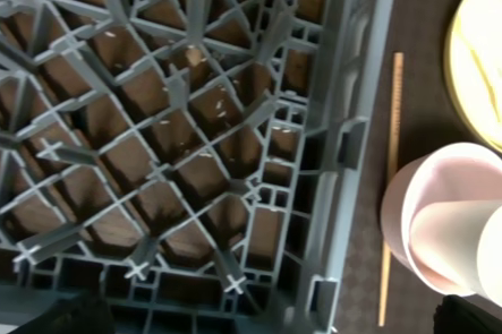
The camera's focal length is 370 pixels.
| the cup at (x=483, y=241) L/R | Right |
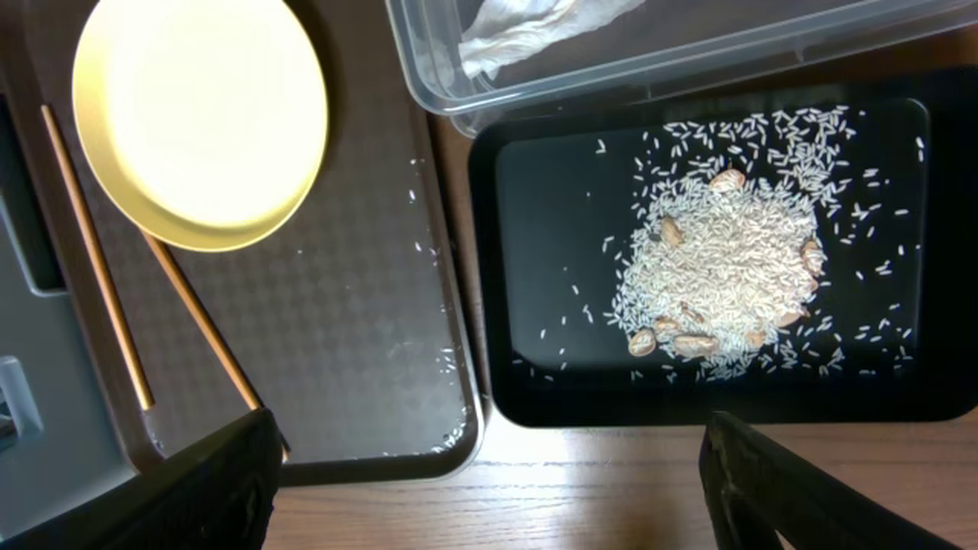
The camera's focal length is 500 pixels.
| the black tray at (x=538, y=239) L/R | Right |
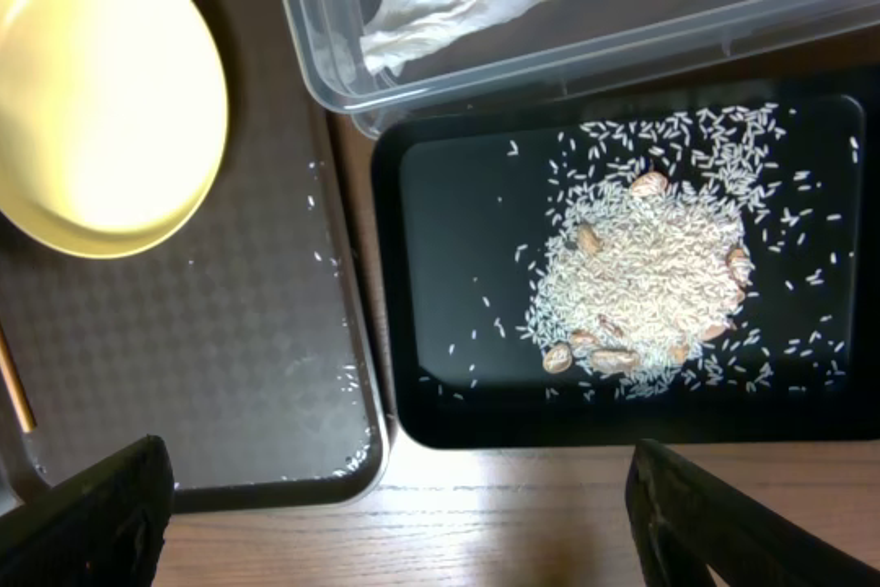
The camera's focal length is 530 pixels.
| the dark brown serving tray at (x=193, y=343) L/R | Left |
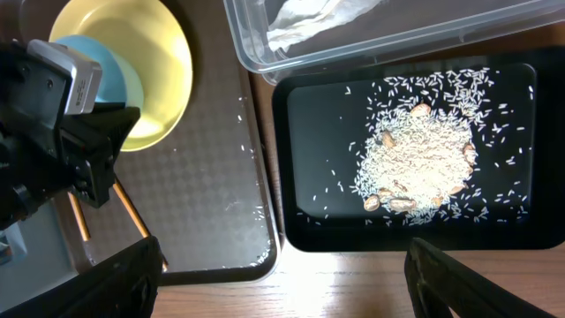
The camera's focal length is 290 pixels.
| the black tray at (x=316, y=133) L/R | Right |
